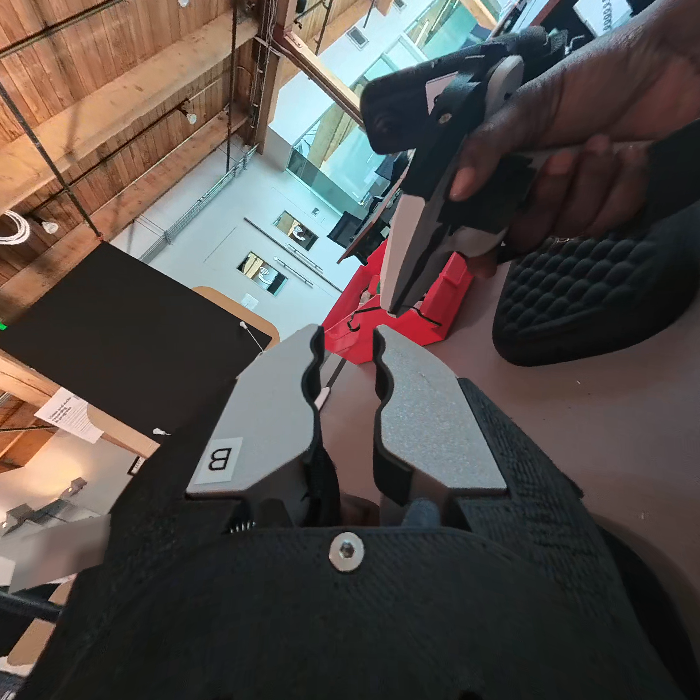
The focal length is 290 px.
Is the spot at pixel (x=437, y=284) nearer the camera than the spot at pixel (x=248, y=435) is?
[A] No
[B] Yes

A

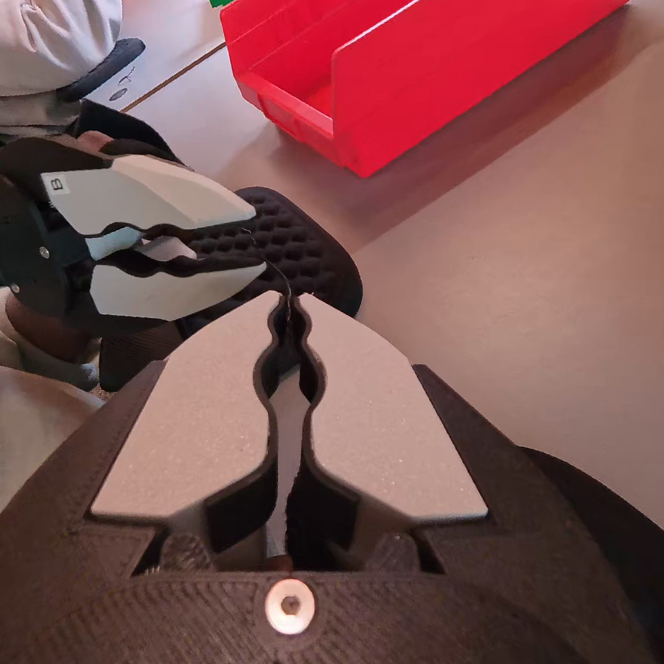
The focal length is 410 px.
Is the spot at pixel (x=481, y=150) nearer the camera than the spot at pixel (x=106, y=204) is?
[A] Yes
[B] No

B

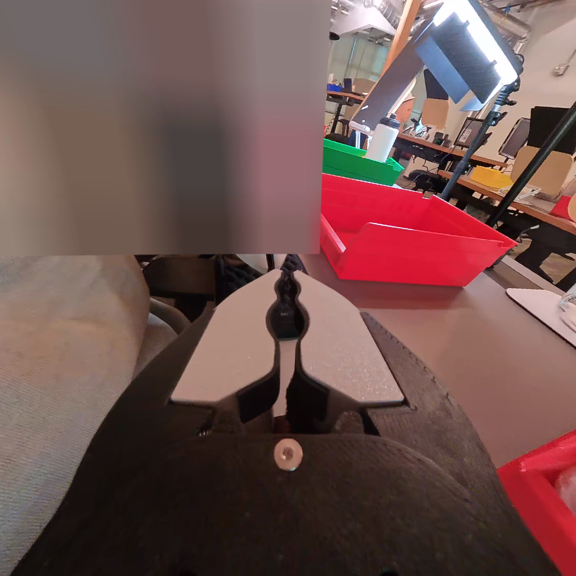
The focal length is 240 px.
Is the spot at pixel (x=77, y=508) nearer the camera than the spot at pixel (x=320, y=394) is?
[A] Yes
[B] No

A

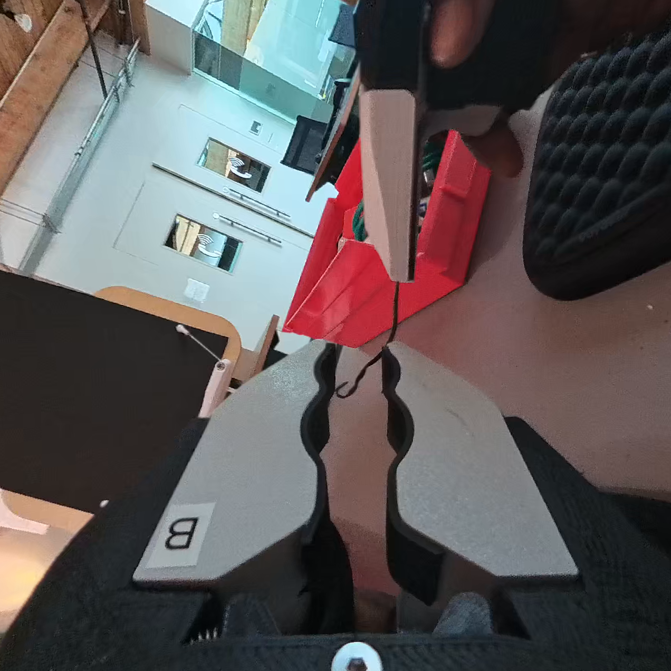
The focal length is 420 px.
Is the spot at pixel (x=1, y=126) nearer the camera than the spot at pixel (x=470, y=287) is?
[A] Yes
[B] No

B

